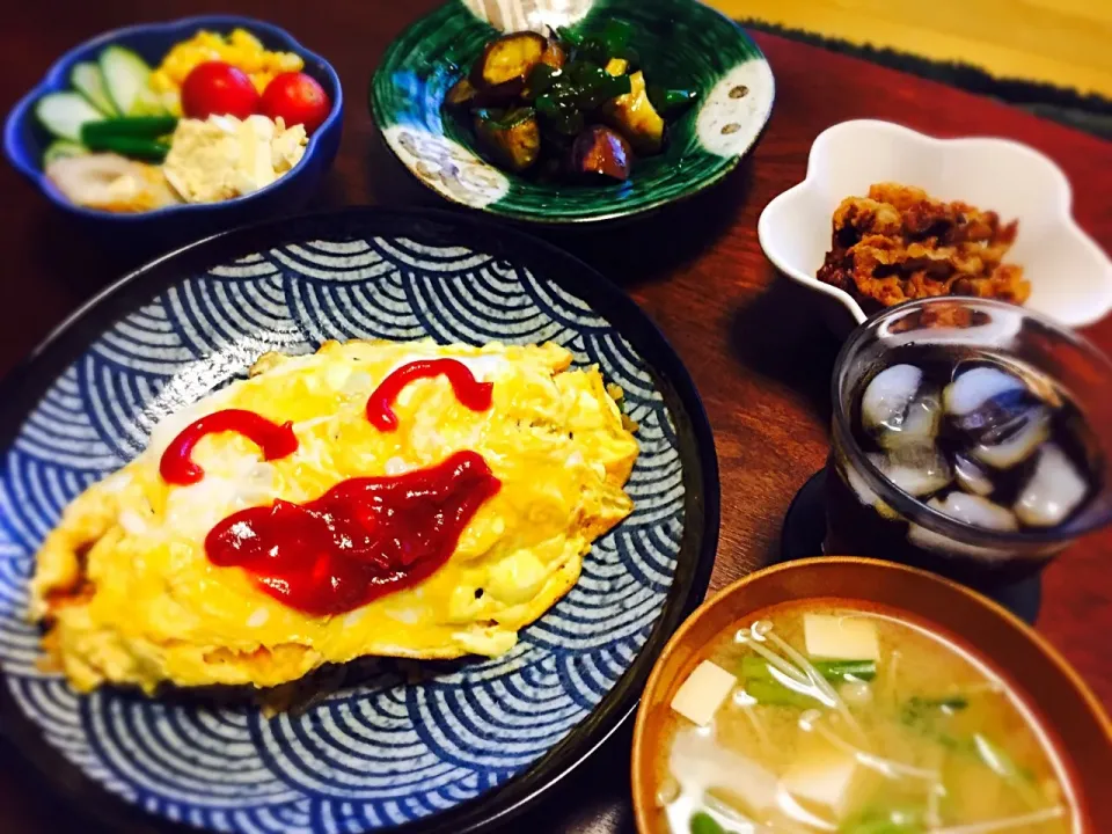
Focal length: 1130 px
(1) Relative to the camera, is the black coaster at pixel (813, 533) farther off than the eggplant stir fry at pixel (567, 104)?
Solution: No
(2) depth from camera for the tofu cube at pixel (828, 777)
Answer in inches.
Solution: ~12.4 in
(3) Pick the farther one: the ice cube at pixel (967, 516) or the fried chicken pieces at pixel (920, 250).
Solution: The fried chicken pieces
